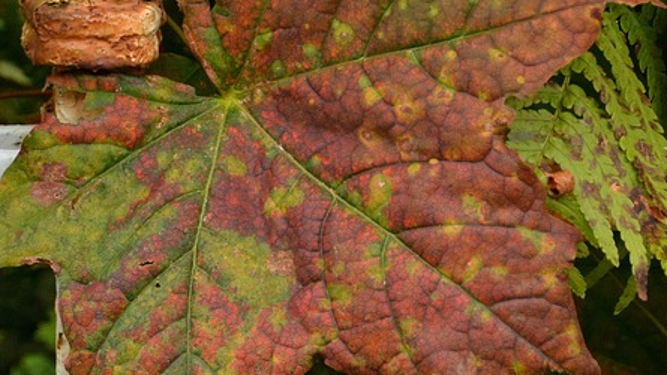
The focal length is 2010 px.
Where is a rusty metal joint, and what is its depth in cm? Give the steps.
Location: (90, 29)
Opposite edges: (26, 24), (159, 33)
Span in pixels = √((159 - 26)² + (33 - 24)²) = 133 px
True span ≈ 3.4 cm
Distance from the camera = focal length · true span / span in pixels = 2010 · 3.4 / 133 = 51.4 cm
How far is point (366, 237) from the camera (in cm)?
48.1
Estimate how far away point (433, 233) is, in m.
0.475
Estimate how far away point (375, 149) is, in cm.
48.5
